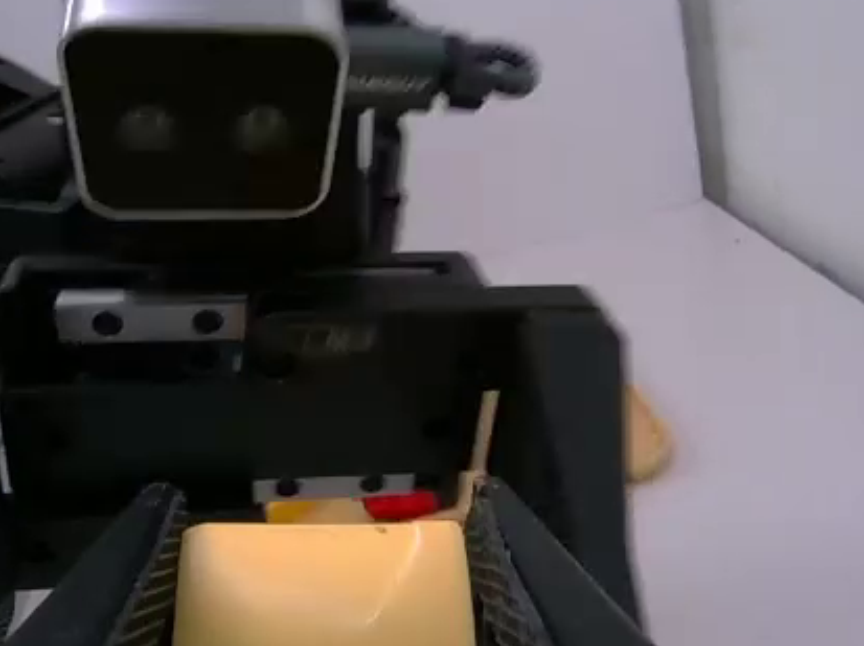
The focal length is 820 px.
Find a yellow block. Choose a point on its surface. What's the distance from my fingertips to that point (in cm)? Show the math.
Where the fingertips would meet: pixel (324, 527), depth ≈ 9.5 cm
Yellow block: pixel (304, 619), depth ≈ 8.2 cm
Ahead = object depth − fingertip depth = 8.2 − 9.5 = -1.3 cm
Right of the fingertips ≈ -0.2 cm
Down from the fingertips ≈ 0.5 cm
Straight-line distance = √(ahead² + right² + down²) = √((-1.3)² + (-0.2)² + 0.5²) = 1.4 cm
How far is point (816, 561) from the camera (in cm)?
44.2
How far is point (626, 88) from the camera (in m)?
0.85
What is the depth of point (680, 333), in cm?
66.9
